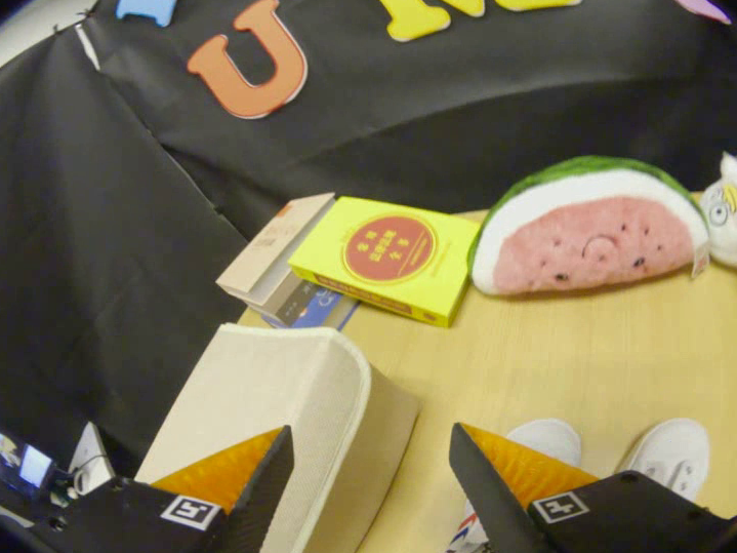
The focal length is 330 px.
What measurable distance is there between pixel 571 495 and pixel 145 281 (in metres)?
1.05

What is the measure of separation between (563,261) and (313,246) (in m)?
0.36

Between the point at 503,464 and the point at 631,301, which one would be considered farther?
the point at 631,301

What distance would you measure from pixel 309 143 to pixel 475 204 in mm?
386

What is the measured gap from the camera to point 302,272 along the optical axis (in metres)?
0.50

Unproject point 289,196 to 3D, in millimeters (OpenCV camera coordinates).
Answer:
(-203, -235, 809)

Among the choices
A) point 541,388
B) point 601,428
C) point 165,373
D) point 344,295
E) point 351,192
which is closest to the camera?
point 601,428

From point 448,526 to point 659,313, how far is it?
0.34 m

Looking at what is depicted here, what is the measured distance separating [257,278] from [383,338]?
234 millimetres

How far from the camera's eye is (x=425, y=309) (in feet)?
1.29

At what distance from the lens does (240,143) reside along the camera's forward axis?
72.6 centimetres

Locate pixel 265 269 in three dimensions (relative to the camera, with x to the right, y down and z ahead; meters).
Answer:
(-0.171, -0.014, 0.533)

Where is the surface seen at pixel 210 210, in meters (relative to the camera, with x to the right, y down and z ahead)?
(-0.506, -0.243, 0.954)

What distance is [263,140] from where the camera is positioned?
2.285 feet

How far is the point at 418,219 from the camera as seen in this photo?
493 mm

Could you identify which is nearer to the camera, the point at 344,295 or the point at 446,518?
the point at 446,518

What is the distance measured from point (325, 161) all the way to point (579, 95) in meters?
0.54

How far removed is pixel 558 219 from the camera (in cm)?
28.7

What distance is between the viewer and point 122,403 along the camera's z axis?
733 mm

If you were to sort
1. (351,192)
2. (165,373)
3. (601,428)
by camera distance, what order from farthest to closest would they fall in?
(165,373)
(351,192)
(601,428)

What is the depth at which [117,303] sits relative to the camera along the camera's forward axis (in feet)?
2.48

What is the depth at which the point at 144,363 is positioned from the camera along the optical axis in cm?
80.0

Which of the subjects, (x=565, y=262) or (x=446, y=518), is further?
(x=565, y=262)
